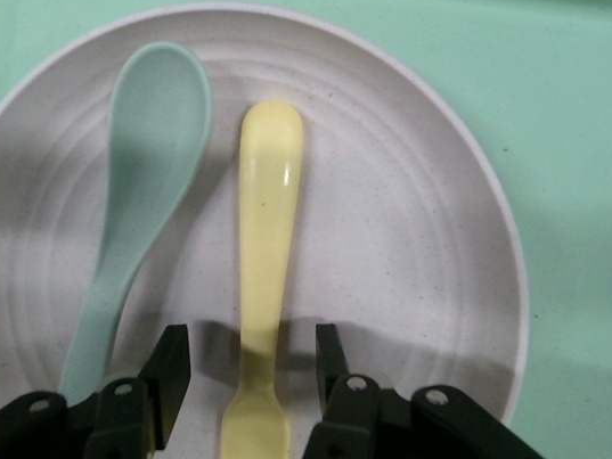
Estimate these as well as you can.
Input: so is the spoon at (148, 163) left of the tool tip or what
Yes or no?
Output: yes
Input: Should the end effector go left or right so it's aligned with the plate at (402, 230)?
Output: right
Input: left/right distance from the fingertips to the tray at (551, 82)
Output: 10.7 centimeters to the right
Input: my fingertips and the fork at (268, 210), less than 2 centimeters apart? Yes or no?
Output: no
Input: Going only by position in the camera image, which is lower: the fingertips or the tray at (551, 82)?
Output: the fingertips
